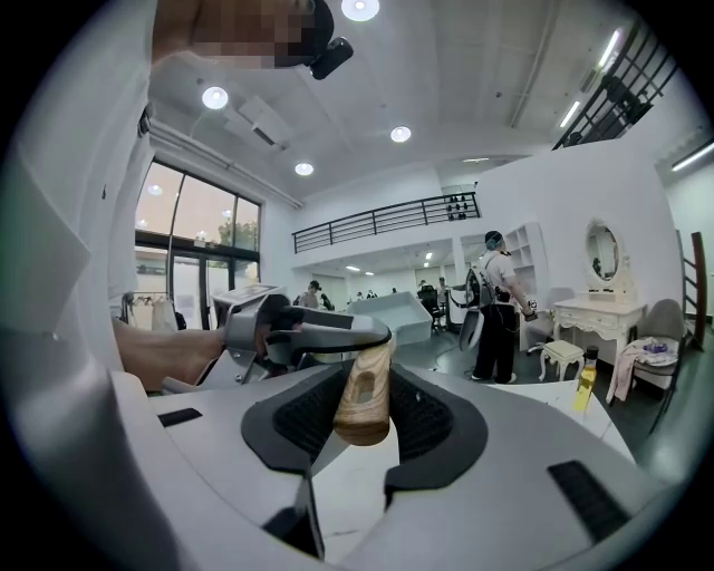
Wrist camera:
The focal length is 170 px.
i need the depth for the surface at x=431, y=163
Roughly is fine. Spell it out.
four hundred forty-one centimetres

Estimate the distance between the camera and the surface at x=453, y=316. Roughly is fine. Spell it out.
three hundred fifty centimetres

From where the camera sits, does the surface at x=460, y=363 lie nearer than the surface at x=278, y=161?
yes

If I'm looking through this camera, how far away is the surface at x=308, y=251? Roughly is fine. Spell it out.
five hundred sixty-seven centimetres

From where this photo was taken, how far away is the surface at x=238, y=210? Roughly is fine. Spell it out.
four hundred fifteen centimetres

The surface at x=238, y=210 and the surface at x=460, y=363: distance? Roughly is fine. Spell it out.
six hundred fifty-one centimetres

